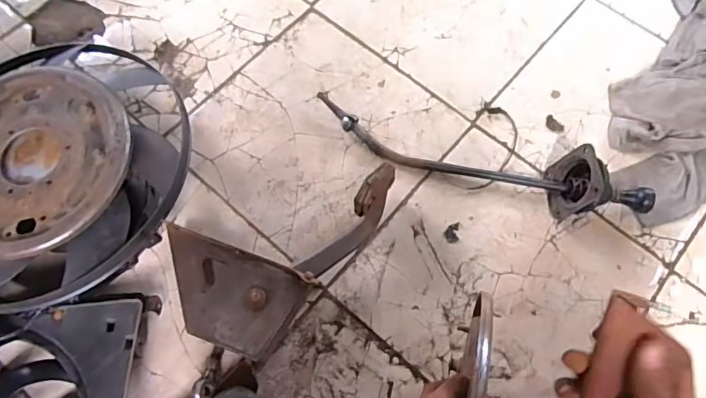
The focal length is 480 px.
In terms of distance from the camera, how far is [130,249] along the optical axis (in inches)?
27.06

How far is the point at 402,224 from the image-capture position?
80.8cm

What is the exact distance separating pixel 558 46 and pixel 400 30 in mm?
307

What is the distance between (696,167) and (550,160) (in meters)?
0.25

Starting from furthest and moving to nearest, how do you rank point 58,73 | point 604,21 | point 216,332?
1. point 604,21
2. point 58,73
3. point 216,332

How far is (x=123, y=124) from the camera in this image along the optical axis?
71.8 centimetres

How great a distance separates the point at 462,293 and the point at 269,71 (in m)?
0.53

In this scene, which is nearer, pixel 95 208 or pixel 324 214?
pixel 95 208

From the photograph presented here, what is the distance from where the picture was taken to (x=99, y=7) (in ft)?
3.08

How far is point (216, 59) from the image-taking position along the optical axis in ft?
3.01

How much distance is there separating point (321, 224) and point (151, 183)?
0.27m

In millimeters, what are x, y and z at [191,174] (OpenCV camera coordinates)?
(-279, -41, 835)

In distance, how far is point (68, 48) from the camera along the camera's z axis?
0.88 m

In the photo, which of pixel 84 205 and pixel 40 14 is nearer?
pixel 84 205

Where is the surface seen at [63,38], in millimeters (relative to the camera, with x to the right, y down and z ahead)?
(-550, -306, 922)

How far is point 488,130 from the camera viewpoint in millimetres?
872

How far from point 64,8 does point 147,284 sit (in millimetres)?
581

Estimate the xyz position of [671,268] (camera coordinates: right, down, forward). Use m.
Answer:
(0.520, 0.113, 0.793)

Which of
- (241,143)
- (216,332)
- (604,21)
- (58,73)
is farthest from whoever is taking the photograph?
(604,21)

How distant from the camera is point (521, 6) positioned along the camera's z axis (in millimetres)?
966

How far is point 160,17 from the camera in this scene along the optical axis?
941 mm

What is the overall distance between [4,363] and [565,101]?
1.01m

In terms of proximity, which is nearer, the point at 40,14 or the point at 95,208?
the point at 95,208
